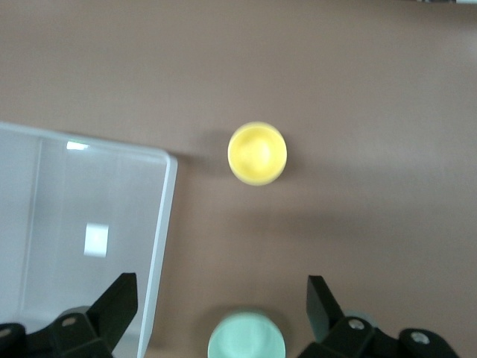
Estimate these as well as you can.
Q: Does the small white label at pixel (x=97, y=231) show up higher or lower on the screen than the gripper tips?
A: Higher
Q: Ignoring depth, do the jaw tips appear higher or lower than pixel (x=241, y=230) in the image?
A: Lower
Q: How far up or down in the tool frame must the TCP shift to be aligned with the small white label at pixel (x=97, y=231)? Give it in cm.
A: Down: 4.3 centimeters
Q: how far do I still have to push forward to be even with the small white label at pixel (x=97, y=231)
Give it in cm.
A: 29.4 centimeters
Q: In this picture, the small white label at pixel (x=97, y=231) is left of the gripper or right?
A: Left
